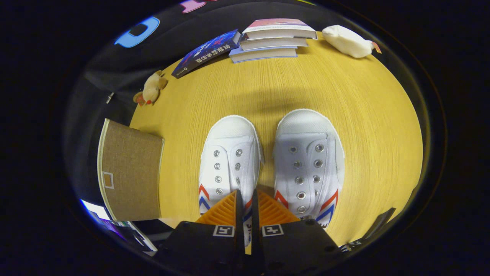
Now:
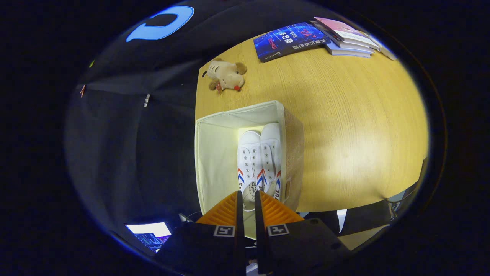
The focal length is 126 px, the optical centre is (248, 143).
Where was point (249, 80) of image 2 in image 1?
[160, 95]
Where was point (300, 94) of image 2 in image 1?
[175, 112]
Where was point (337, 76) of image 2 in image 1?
[216, 88]
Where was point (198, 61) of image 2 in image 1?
[155, 70]
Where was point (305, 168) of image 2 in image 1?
[160, 186]
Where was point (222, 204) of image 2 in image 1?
on the gripper
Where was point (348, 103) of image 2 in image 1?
[207, 121]
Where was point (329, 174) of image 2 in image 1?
[175, 200]
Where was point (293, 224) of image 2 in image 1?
on the gripper
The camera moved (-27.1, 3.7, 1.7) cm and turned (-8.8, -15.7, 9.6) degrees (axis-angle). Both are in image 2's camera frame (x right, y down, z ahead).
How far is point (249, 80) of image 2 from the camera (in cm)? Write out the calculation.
In image 1: (160, 95)
Lens distortion: too large to triangulate
Depth: about 40.1 cm
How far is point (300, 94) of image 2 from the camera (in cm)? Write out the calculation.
In image 1: (175, 112)
Lens distortion: too large to triangulate
Depth: about 29.9 cm
